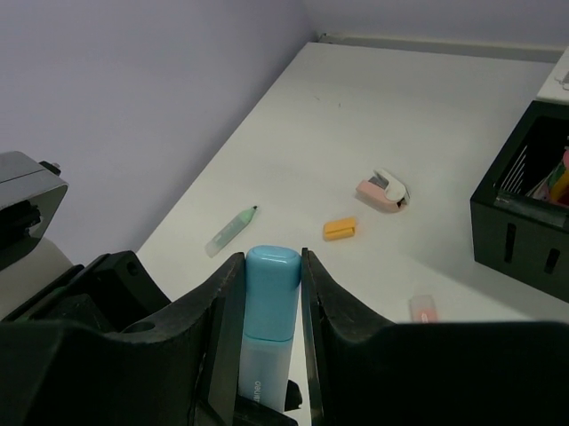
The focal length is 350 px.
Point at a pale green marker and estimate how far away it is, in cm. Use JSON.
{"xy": [244, 217], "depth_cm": 53.9}
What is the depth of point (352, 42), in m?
0.684
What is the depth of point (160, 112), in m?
0.593
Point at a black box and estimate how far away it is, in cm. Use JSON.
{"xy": [520, 231], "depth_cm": 26.6}
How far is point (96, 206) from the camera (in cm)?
58.0
